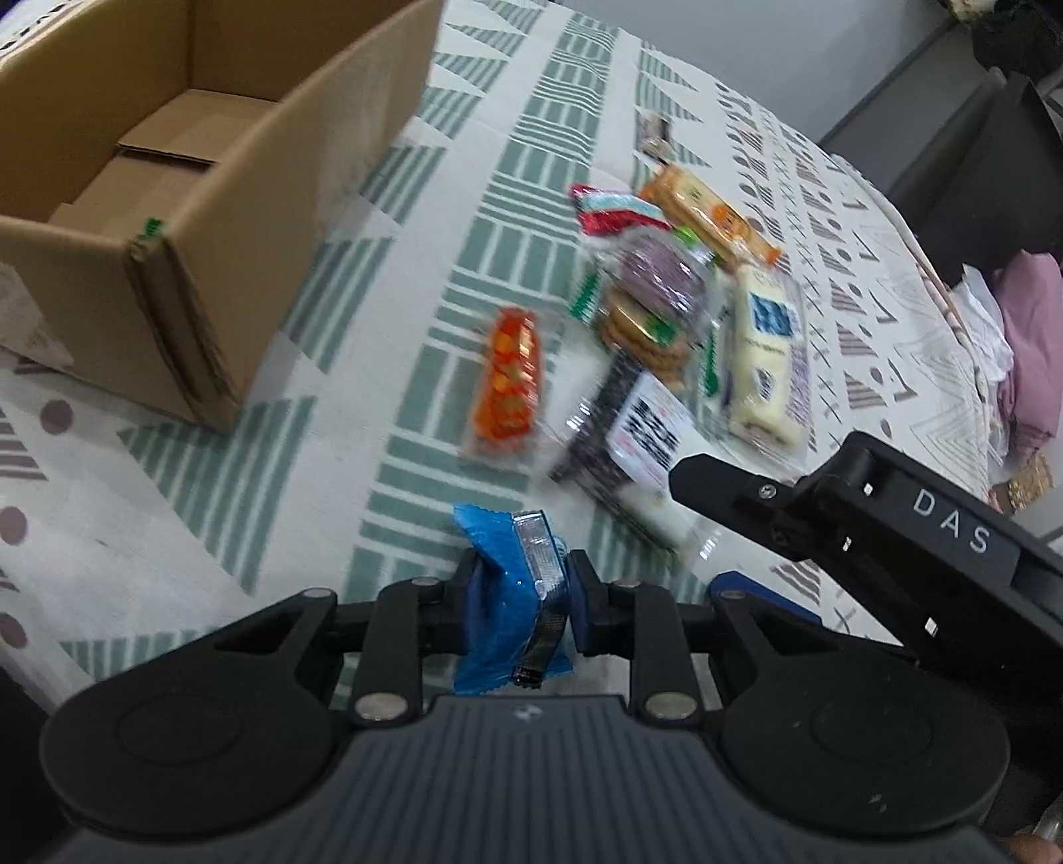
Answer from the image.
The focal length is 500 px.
Question: If the orange cracker pack is towed to the left on screen, is it being pulled toward the orange packet seen at column 509, row 386?
Answer: yes

Question: Would tapping the orange cracker pack from the right move it closer to the middle of the image?
Answer: yes

Question: Would tapping the open cardboard box seen at column 193, row 200 from the right move it closer to the middle of the image?
Answer: no

